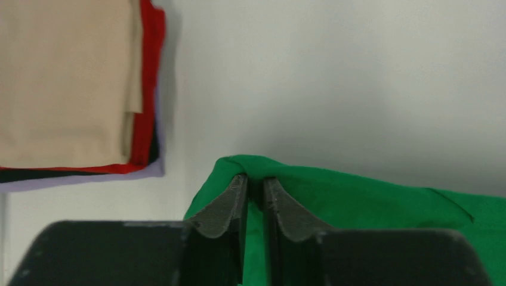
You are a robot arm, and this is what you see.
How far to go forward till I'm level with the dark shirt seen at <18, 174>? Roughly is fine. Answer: 10cm
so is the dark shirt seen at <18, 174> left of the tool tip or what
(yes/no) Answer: yes
